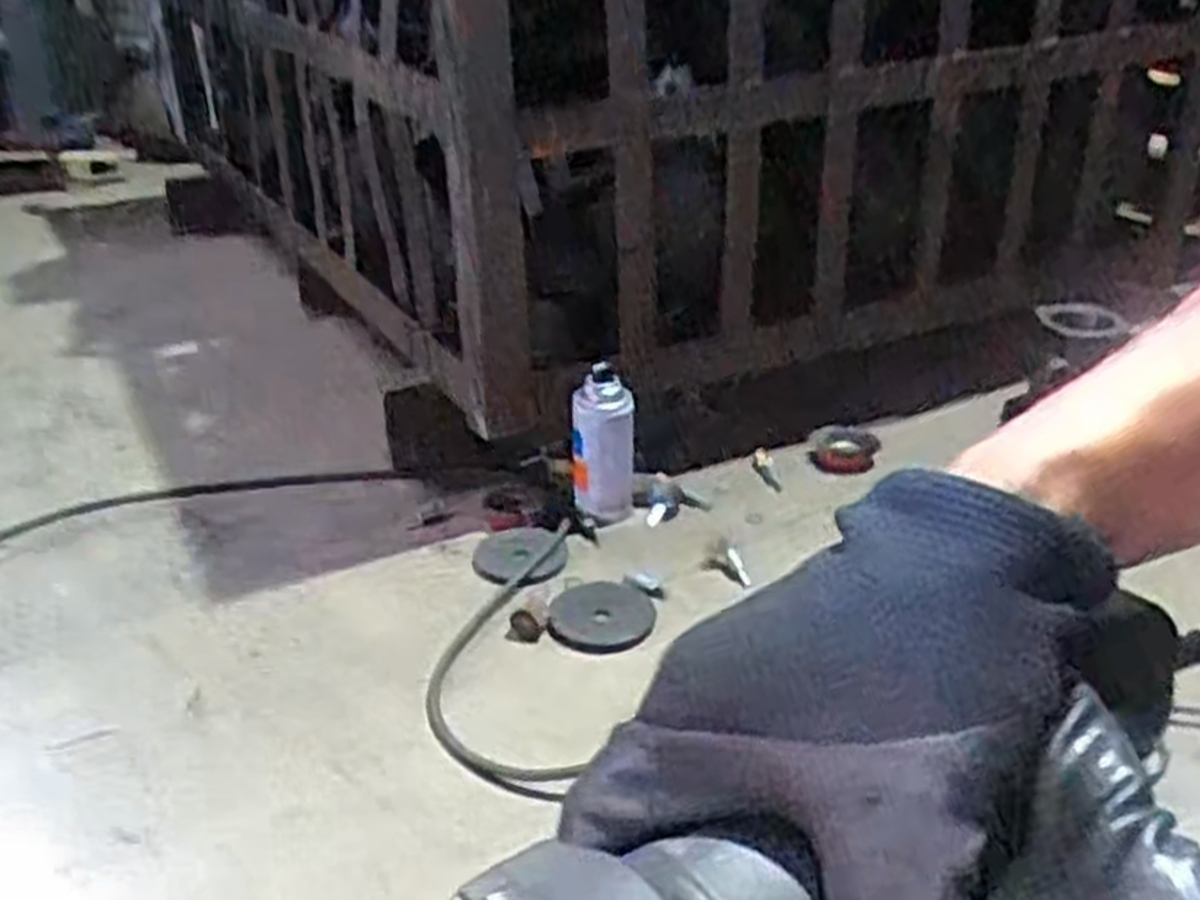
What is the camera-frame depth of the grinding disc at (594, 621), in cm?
98.6
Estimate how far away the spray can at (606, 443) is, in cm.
111.0
